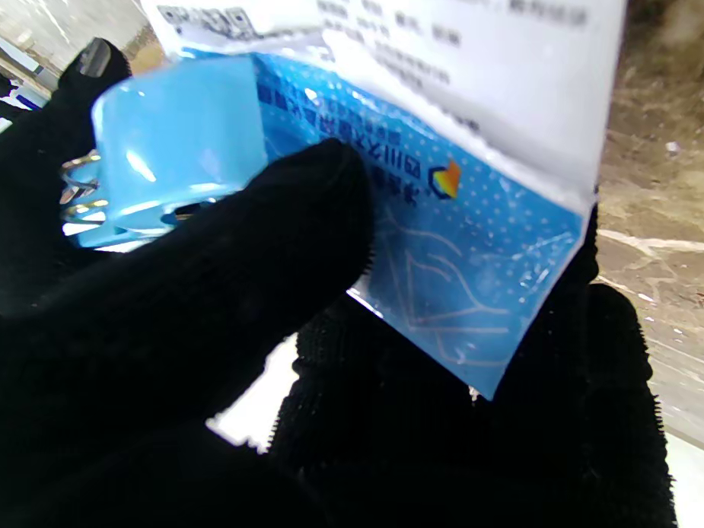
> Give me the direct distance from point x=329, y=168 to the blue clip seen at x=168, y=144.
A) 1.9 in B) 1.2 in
A)
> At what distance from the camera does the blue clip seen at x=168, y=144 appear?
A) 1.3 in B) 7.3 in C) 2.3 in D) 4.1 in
D)
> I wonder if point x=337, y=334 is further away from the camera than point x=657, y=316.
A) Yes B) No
B)
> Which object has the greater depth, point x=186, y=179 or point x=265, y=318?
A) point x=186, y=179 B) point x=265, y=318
A)
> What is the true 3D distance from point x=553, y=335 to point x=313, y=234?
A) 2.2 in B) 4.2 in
A)
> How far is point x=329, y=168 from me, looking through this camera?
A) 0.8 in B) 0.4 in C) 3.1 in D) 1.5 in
C)
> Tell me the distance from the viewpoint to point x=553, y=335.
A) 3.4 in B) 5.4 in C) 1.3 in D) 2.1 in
A)
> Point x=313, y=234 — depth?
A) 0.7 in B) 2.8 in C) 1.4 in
B)
